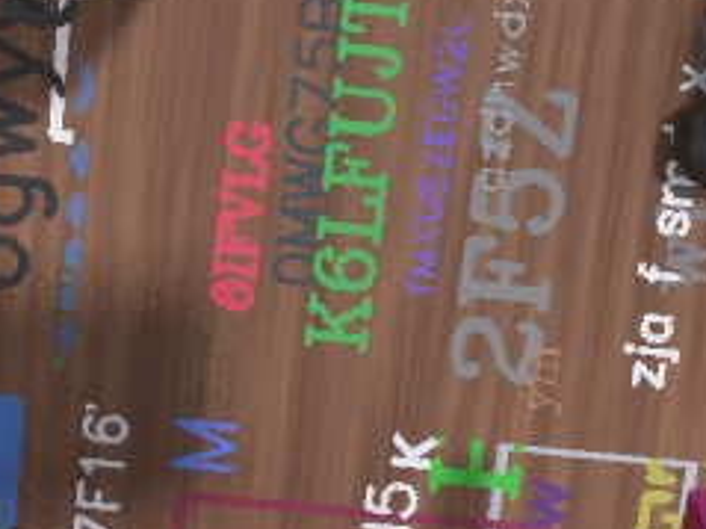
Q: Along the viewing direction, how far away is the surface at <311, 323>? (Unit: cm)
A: 21.2
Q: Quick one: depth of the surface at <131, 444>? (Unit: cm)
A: 21.4
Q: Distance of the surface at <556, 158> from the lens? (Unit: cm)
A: 20.9
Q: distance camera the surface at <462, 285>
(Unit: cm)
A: 21.3
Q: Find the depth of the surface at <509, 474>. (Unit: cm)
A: 22.1
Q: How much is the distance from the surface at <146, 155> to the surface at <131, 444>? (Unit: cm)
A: 5.5
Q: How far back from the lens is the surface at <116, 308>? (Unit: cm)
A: 20.9
